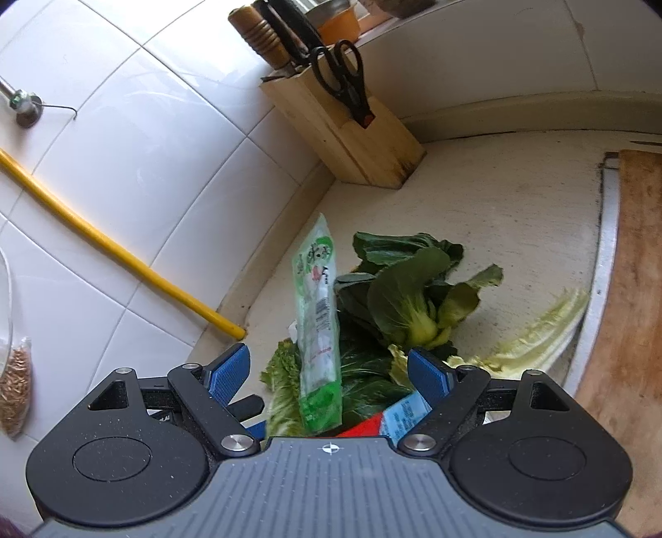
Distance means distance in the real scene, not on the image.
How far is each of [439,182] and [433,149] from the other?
0.270ft

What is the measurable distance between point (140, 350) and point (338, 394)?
0.379m

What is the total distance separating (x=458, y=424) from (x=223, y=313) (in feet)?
1.534

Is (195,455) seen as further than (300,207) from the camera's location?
No

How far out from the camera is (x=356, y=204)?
460mm

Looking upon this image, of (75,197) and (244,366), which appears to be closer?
(244,366)

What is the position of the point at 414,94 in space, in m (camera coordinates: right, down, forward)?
(0.113, -0.265, 0.367)

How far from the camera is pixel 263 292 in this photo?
1.630 ft

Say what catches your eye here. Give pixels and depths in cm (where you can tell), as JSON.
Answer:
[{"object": "red-and-blue carton", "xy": [397, 418], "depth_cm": 16.1}, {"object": "napa leaves", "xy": [284, 381]}, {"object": "pale cabbage strip", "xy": [534, 331], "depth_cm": 17.6}, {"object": "wooden cutting board", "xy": [629, 311]}, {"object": "wooden knife block", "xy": [352, 137], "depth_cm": 36.9}, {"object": "yellow pipe", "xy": [116, 253], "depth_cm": 36.9}]

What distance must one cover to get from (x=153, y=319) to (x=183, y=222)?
0.516 feet

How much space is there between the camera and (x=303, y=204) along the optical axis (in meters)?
0.536

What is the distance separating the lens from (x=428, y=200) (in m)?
0.359

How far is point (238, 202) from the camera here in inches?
18.86

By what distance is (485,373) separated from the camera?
86 millimetres

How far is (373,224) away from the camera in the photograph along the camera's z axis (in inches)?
15.91

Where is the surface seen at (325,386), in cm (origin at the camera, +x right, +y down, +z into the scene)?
(-0.6, 7.2, 20.8)

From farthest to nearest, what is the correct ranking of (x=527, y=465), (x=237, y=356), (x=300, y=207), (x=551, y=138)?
(x=300, y=207) > (x=551, y=138) > (x=237, y=356) > (x=527, y=465)

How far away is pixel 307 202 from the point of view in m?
0.539
